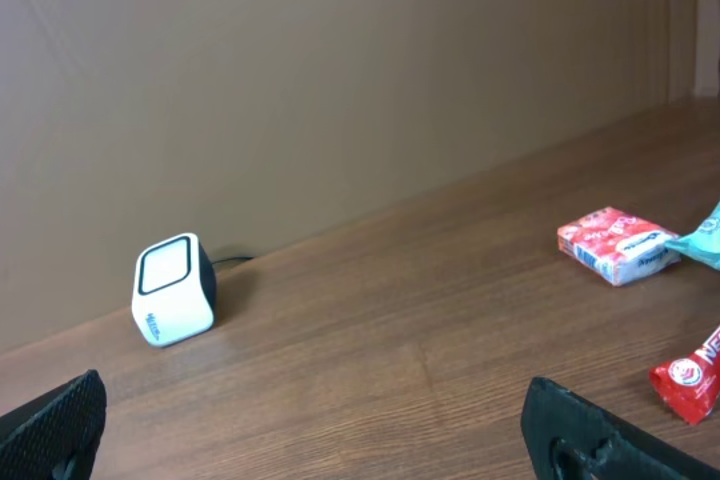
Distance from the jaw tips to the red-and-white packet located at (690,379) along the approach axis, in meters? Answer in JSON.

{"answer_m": 0.115}

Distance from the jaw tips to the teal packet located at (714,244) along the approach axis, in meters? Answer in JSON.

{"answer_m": 0.197}

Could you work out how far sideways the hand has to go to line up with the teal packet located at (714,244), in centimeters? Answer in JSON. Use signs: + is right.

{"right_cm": 27.4}

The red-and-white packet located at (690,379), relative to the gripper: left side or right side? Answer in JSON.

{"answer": "right"}

